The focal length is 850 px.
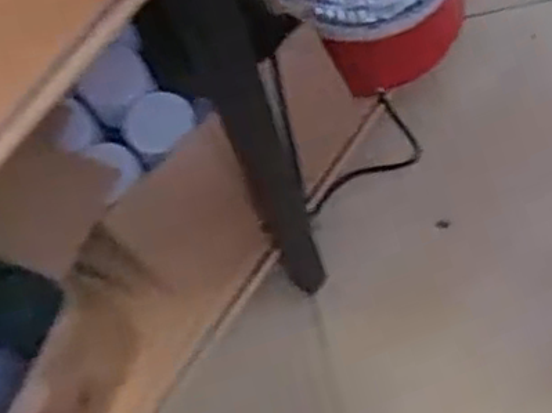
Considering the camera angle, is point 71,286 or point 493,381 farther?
point 493,381

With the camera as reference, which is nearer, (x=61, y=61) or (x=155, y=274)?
(x=61, y=61)

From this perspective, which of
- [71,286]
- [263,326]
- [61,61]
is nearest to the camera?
[61,61]

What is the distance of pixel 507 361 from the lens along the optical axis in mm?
1031

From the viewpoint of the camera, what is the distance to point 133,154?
2.600ft

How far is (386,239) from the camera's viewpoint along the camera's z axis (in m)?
1.059

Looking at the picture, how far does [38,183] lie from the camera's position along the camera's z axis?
30.61 inches

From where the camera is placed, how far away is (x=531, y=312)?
3.446 ft

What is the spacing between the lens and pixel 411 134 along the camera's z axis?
1044mm

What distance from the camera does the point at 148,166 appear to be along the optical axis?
79.3 cm

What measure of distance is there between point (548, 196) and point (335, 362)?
34.9cm

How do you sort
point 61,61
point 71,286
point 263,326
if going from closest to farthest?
point 61,61 → point 71,286 → point 263,326

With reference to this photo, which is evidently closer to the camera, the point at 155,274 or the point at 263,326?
the point at 155,274

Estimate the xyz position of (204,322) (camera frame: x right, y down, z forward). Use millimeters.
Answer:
(-71, 119, 912)

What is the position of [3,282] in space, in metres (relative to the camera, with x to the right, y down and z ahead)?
(-0.219, 0.061, 0.754)

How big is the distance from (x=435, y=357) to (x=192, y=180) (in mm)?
401

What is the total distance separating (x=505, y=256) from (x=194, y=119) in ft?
1.557

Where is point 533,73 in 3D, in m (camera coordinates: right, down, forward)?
(0.347, -0.179, 1.110)

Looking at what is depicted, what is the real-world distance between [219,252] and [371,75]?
0.877ft

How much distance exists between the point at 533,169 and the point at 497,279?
155 millimetres

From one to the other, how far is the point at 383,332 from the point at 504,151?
28.4cm

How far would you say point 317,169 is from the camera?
1051 mm

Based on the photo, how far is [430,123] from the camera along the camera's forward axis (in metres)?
1.078
